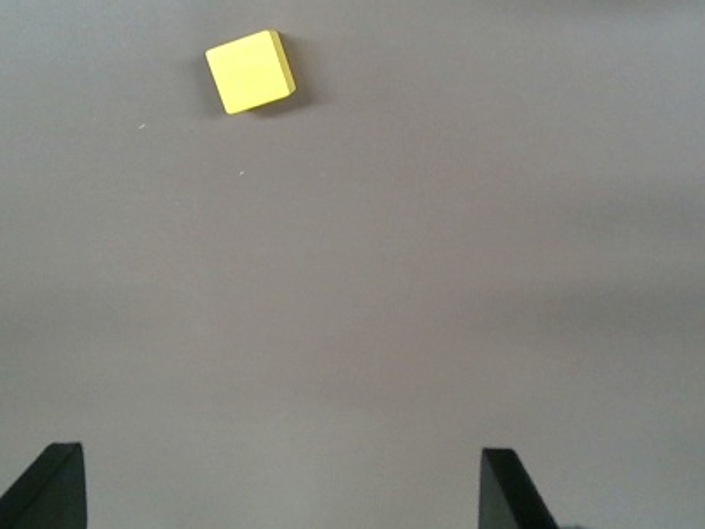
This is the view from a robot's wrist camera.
The additional distance from the camera to the point at (684, 522), beyond the block near (251, 73), is 160 mm.
Judging by eye, the point at (418, 185) is 551 mm from the camera.
The point at (300, 361) lies at roughly 605 mm from the camera.
The distance between the lens and the point at (432, 181) is 550 mm.
Seen from the camera, of the point at (537, 82) and the point at (53, 373) the further one is the point at (53, 373).
Along the camera's viewing axis, the point at (195, 159) is 550 mm out.
The block near (251, 73) and the point at (684, 522) sit about 560 mm from each other.
